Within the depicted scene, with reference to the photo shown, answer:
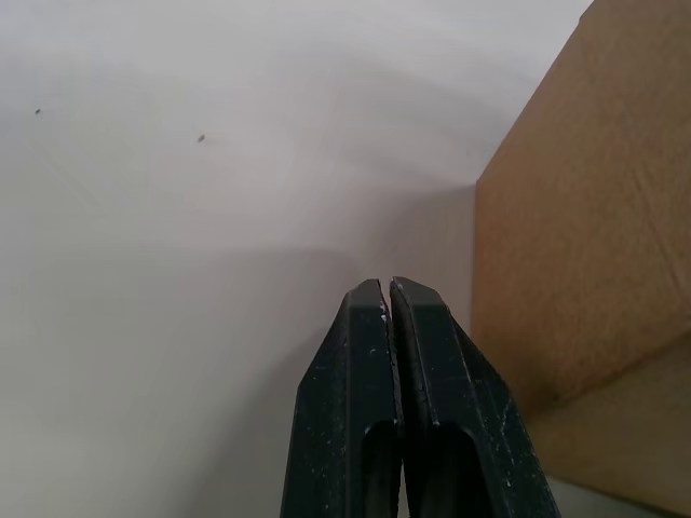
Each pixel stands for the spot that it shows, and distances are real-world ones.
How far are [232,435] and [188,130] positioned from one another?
0.290 feet

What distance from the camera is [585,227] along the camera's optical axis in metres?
0.075

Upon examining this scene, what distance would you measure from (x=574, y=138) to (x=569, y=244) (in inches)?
1.00

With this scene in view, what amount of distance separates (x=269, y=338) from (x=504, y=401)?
2.17 inches

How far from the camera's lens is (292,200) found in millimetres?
122

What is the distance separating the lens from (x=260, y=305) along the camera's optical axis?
10.2 centimetres

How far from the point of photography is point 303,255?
0.371 feet

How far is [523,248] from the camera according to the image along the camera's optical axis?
9.5cm

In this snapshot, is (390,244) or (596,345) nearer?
(596,345)

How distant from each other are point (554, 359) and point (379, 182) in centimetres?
7.7

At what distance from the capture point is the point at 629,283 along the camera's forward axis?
0.061 metres

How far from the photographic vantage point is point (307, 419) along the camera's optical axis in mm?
59

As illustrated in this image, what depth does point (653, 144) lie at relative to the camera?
0.066 m

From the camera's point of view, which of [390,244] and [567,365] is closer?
[567,365]

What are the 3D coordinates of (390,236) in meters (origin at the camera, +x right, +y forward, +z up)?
(0.013, 0.123, 0.006)

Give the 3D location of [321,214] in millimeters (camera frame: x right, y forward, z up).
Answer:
(-7, 121, 13)

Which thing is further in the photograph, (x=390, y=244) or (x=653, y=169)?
(x=390, y=244)

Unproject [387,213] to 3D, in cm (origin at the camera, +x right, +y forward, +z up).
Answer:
(1.2, 12.7, 1.3)

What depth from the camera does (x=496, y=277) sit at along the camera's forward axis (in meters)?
0.105

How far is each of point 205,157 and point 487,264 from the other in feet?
0.279

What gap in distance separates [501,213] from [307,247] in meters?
0.053
